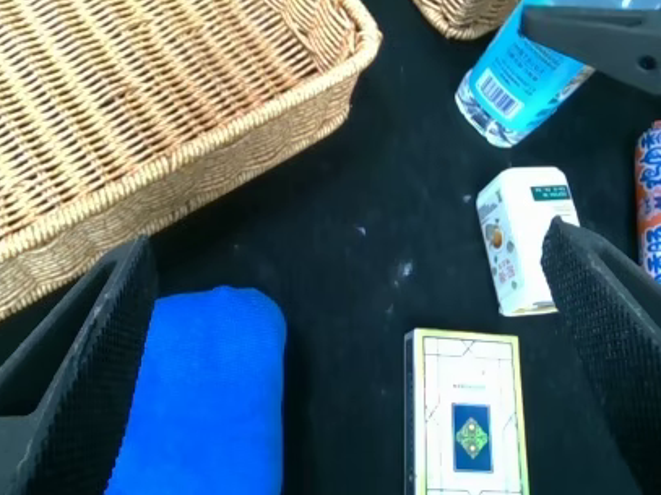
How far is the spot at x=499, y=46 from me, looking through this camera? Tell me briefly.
Roughly 31.1 cm.
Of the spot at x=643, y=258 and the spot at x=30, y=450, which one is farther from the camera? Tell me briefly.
That would be the spot at x=643, y=258.
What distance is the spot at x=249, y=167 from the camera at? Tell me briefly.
The camera is 29.6 cm from the spot at x=249, y=167.
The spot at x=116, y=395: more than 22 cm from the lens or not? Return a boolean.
false
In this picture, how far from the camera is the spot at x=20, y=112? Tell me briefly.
Roughly 29.2 cm from the viewpoint.
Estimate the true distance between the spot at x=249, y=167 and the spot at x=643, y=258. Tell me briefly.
approx 24.9 cm
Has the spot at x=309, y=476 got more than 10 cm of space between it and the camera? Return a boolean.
true
